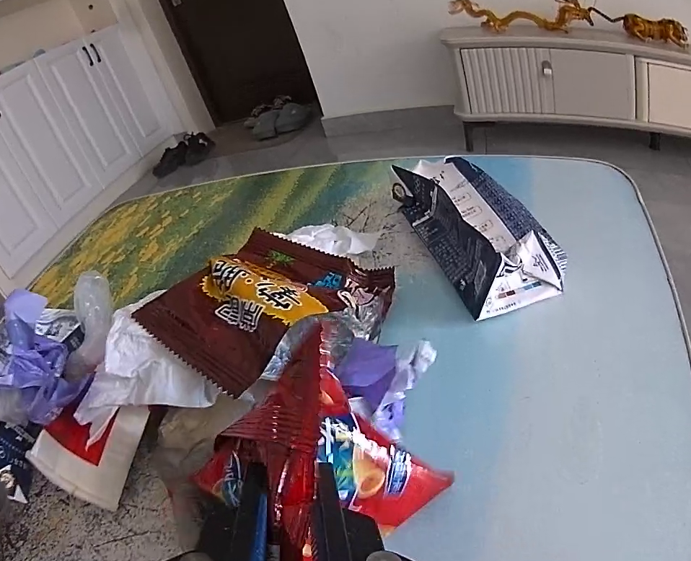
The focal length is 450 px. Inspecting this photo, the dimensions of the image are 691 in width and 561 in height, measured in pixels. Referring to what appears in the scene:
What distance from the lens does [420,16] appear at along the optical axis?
1463 millimetres

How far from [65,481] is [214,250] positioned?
0.672ft

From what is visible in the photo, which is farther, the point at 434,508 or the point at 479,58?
the point at 479,58

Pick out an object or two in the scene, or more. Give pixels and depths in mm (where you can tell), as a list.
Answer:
- red snack bag [373, 477]
- dark blue paper bag [481, 239]
- brown snack wrapper [250, 304]: 186 mm

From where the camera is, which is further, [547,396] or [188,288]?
[188,288]

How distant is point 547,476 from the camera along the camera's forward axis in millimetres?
140

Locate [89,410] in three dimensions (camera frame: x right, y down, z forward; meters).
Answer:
(-0.123, 0.059, 0.182)

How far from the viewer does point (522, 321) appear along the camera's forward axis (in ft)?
0.654

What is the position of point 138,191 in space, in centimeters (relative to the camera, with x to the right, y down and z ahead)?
(-107.3, -51.0, 215.9)

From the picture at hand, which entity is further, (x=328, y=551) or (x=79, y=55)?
(x=79, y=55)

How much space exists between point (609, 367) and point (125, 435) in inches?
8.93

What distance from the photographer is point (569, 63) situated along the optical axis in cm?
117.5

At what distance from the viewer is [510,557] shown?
0.120 metres

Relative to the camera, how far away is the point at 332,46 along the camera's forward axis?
166.0 centimetres

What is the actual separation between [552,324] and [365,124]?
1.786 metres

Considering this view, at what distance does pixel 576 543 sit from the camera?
0.117m

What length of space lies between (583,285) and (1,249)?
208.6 centimetres

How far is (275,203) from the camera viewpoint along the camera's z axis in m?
0.367
